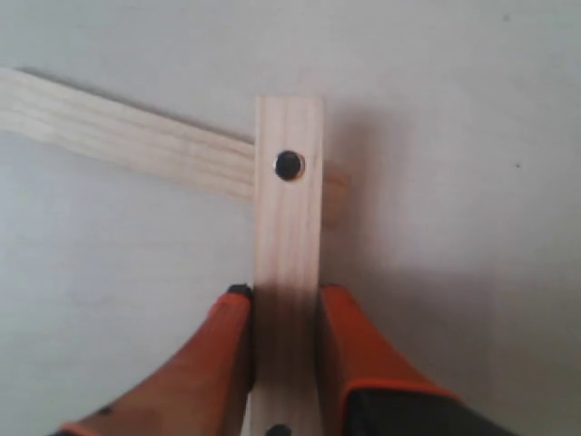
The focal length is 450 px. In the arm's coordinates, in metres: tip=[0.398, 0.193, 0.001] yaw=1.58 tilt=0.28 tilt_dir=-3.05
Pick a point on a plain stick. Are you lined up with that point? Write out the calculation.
Plain stick: pixel (128, 136)
Spot straight below the gripper: (287, 298)
Error right in the image ~ -0.048 m
Error up in the image ~ 0.047 m
Image right, in the arm's axes = (cos(yaw), sin(yaw)) = (cos(1.58), sin(1.58)) = (-0.009, 1.000)
Image up, in the arm's axes = (-sin(yaw), cos(yaw)) = (-1.000, -0.009)
Move = error right * image right + error up * image up = -0.048 * (-0.009, 1.000) + 0.047 * (-1.000, -0.009) = (-0.047, -0.048) m
Target = tip + move = (0.398, 0.193) + (-0.047, -0.048) = (0.351, 0.145) m
Distance to move = sqrt((-0.047)**2 + (-0.048)**2) = 0.067 m
Lined up (within 0.02 m)? 0.067 >= 0.02, so no
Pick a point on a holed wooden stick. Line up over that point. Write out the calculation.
Holed wooden stick: pixel (289, 209)
Spot straight below the gripper: (287, 298)
Error right in the image ~ 0.000 m
Error up in the image ~ 0.030 m
Image right, in the arm's axes = (cos(yaw), sin(yaw)) = (cos(1.58), sin(1.58)) = (-0.009, 1.000)
Image up, in the arm's axes = (-sin(yaw), cos(yaw)) = (-1.000, -0.009)
Move = error right * image right + error up * image up = 0.000 * (-0.009, 1.000) + 0.030 * (-1.000, -0.009) = (-0.030, 0.000) m
Target = tip + move = (0.398, 0.193) + (-0.030, 0.000) = (0.368, 0.193) m
Distance to move = sqrt((-0.030)**2 + 0.000**2) = 0.030 m
Lined up already (within 0.02 m)? 0.030 >= 0.02, so no
